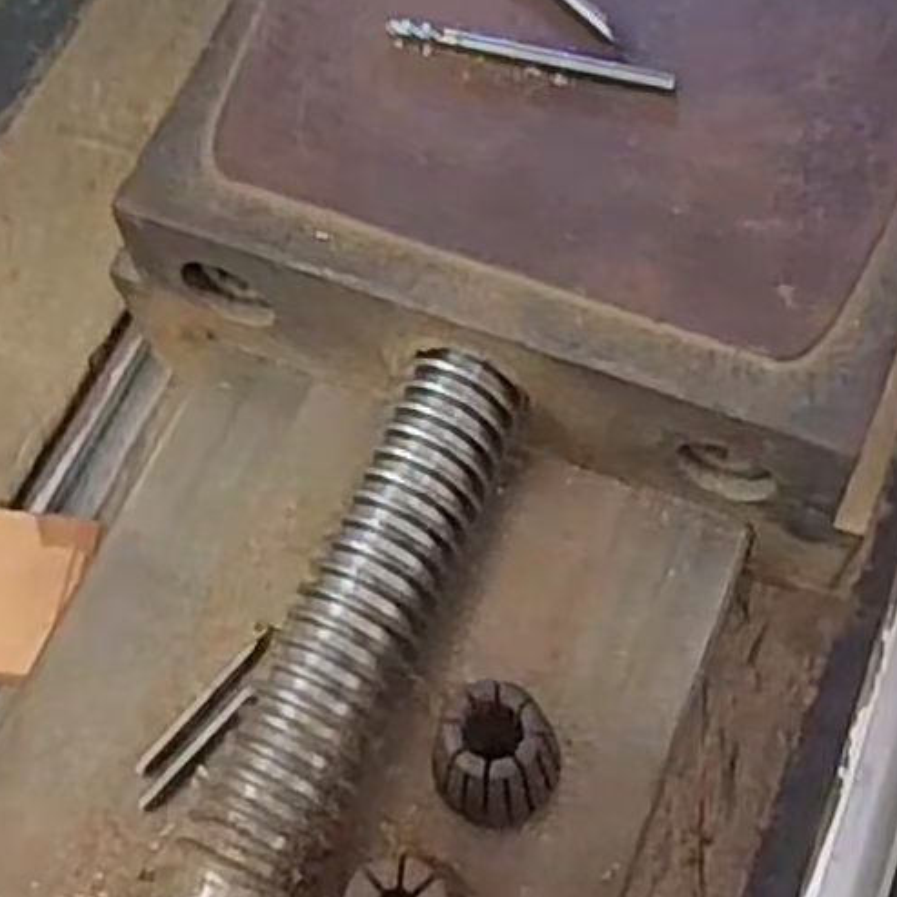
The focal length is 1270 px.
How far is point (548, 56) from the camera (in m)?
0.211
